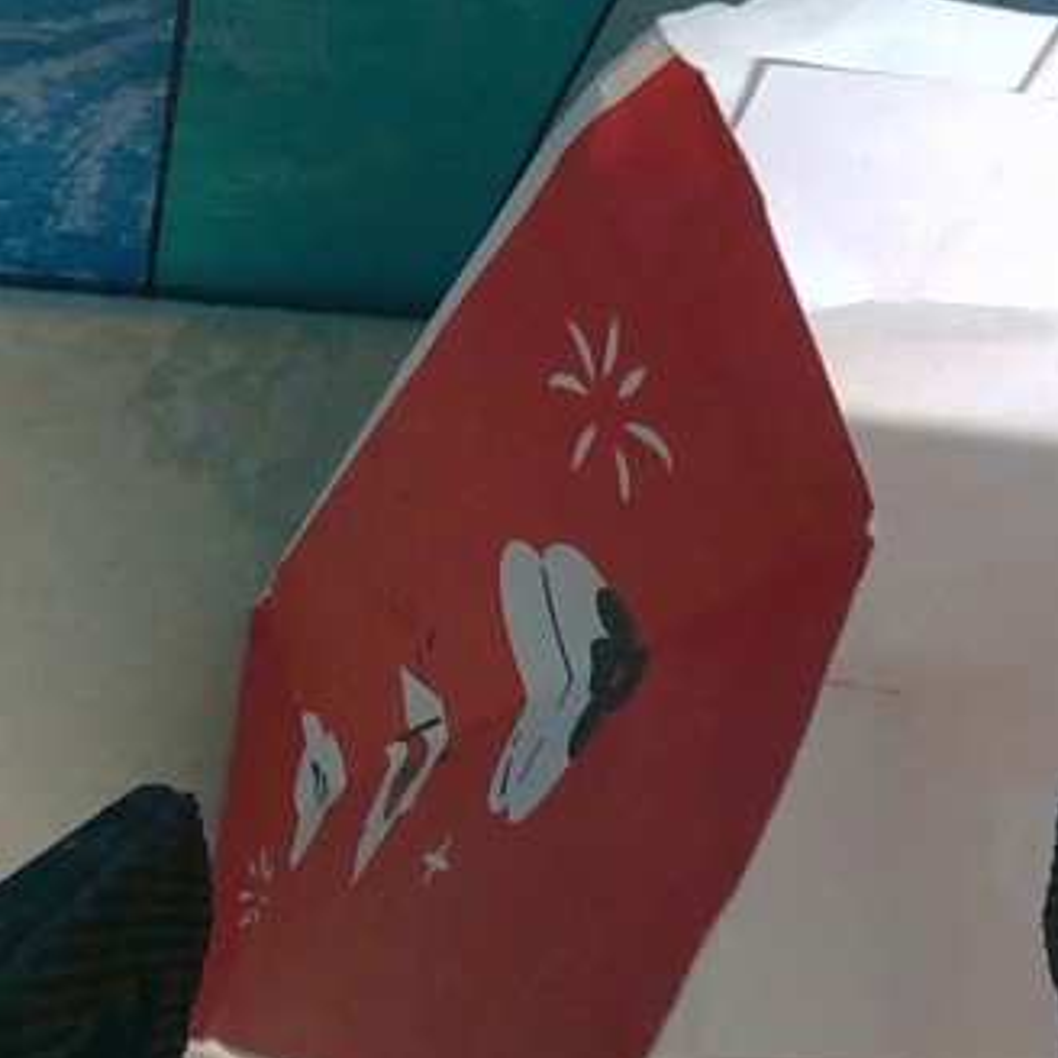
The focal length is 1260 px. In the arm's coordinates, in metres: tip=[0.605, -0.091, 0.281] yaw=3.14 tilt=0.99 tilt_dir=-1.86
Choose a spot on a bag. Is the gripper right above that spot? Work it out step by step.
Bag: at (920, 430)
Going straight down, the gripper lands at: (229, 974)
Offset right in the image ≈ 0.106 m
Offset up in the image ≈ 0.096 m
Image right, in the arm's axes = (cos(yaw), sin(yaw)) = (cos(3.14), sin(3.14)) = (-1.000, 0.002)
Image up, in the arm's axes = (-sin(yaw), cos(yaw)) = (-0.002, -1.000)
Move = offset right × image right + offset up × image up = 0.106 × (-1.000, 0.002) + 0.096 × (-0.002, -1.000) = (-0.106, -0.096) m
Target = tip + move = (0.605, -0.091) + (-0.106, -0.096) = (0.499, -0.187) m
Length of the move = √((-0.106)² + (-0.096)²) = 0.143 m
Lined up (within 0.02 m)? 0.143 ≥ 0.02, so no
